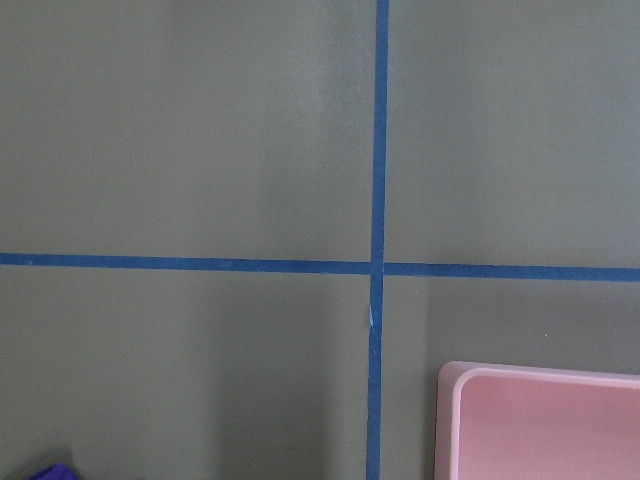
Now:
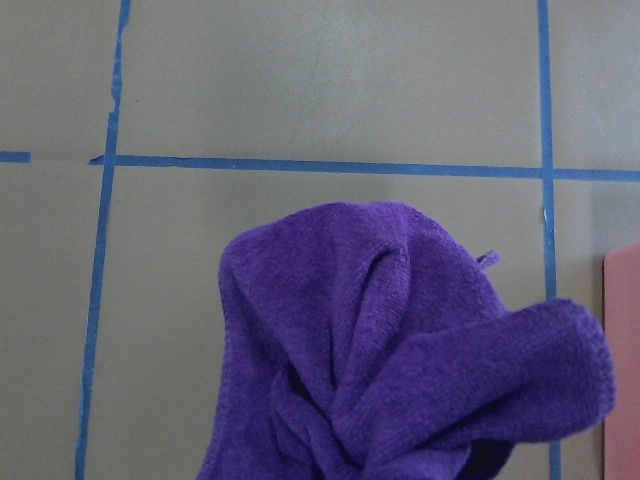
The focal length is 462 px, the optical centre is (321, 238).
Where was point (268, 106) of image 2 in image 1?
[68, 195]
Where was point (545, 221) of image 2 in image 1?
[371, 326]
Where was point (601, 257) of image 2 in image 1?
[436, 369]
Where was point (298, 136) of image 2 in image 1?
[98, 228]
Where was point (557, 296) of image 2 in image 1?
[381, 416]
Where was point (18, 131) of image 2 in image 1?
out of view
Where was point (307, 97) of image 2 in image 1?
[110, 184]
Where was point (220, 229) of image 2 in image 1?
[12, 333]
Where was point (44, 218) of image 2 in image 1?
out of view
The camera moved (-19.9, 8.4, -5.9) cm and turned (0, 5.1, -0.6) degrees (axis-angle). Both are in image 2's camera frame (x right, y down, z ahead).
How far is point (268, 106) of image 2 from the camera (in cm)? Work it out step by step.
In image 1: (68, 195)
Lens distortion: small
With the camera's turn undone = (68, 195) rotated by (0, -5.1, 0.6) degrees = (12, 190)
Shift in x = 12 - 268 = -256 px
Pixels from centre = 12 - 321 = -309 px
Depth = (focal length · move right - pixels from centre · move ahead) / shift = (462 · (-19.9) - (-309) · (-5.9)) / (-256) = (-9193.8 - 1823.1) / (-256) = -11016.9 / (-256) = 43.0 cm
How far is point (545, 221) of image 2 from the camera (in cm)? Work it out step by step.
In image 1: (371, 326)
Lens distortion: small
With the camera's turn undone = (371, 326) rotated by (0, -5.1, 0.6) degrees = (329, 326)
Shift in x = 329 - 545 = -216 px
Pixels from centre = 329 - 321 = 8 px
Depth = (focal length · move right - pixels from centre · move ahead) / shift = (462 · (-19.9) - 8 · (-5.9)) / (-216) = (-9193.8 - (-47.2)) / (-216) = -9146.6 / (-216) = 42.3 cm
